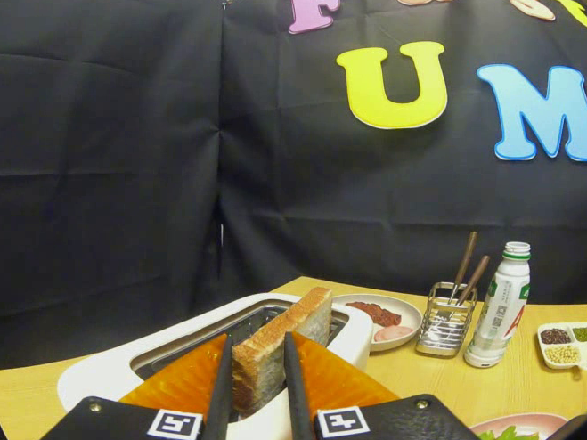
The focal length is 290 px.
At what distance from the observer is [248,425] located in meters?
0.100

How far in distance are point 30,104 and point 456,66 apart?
112.4 cm

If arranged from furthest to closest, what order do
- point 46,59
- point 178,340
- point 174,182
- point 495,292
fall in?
1. point 174,182
2. point 46,59
3. point 495,292
4. point 178,340

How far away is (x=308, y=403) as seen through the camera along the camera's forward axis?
7.9cm

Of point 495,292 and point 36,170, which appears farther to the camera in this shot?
point 36,170

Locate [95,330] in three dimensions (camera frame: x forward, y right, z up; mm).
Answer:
(607, -530, -353)

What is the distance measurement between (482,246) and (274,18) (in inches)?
46.18

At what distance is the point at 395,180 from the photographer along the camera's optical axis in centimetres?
73.9

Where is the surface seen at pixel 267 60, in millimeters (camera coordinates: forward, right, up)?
(936, -79, 686)

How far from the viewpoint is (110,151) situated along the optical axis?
25.83 inches

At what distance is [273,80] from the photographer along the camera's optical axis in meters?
0.927

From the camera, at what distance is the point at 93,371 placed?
118 mm

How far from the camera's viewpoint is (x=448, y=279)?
2.170 ft

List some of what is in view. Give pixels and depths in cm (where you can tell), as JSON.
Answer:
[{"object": "wire holder", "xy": [446, 322]}, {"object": "pink plate", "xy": [529, 421]}, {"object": "white bottle", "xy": [497, 307], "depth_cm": 30.0}, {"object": "white toaster", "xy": [101, 377], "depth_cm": 11.5}, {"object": "white plate", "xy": [406, 331], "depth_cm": 44.2}]

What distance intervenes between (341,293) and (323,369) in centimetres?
60.2

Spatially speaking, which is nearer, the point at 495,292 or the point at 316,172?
the point at 495,292

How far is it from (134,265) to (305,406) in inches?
31.60

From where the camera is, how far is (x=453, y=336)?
368 millimetres
